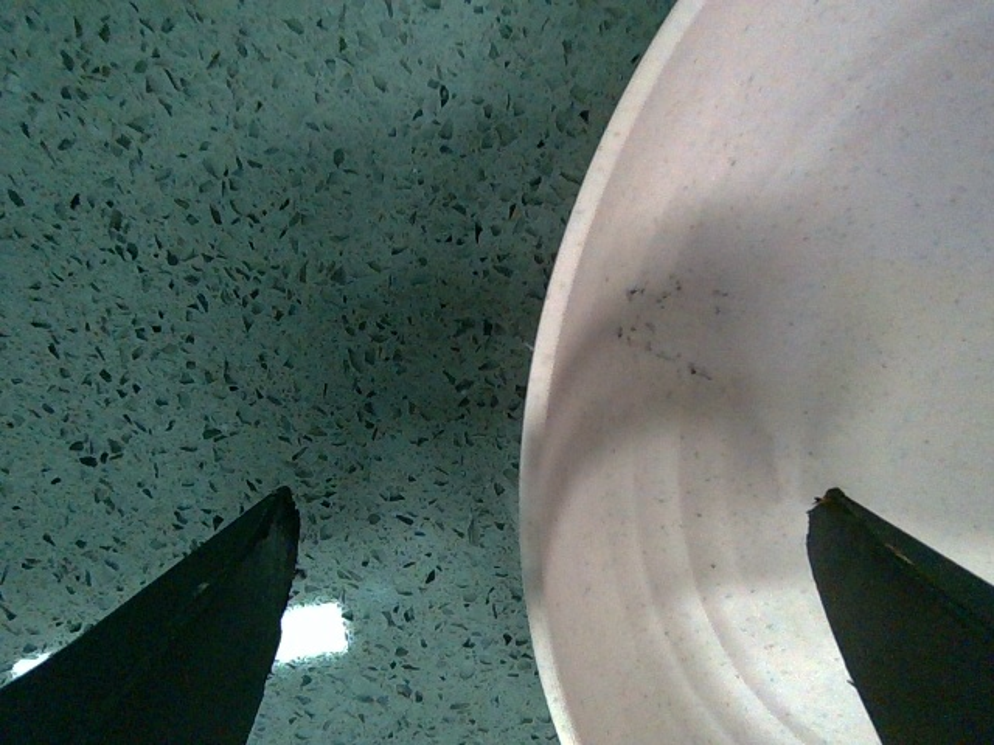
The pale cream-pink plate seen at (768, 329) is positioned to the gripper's right.
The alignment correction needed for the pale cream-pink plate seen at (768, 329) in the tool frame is 3.9 cm right and 2.3 cm up.
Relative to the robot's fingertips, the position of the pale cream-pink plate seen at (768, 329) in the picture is higher.
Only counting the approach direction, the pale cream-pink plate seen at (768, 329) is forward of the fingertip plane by 2.1 cm.
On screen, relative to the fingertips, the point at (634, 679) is lower.
